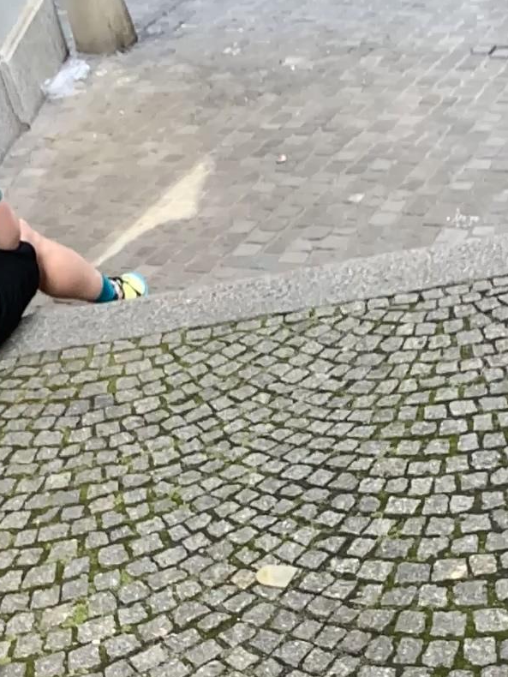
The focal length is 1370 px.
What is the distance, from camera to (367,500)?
8.84 ft

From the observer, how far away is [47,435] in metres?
3.22

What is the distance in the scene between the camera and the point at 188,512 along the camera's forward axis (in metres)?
2.79

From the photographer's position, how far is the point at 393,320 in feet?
11.1

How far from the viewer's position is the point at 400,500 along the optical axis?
267 centimetres

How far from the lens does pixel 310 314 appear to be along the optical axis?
354 centimetres

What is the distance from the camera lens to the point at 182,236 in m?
4.96

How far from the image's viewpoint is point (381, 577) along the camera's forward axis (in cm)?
246

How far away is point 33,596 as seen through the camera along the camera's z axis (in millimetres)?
2632
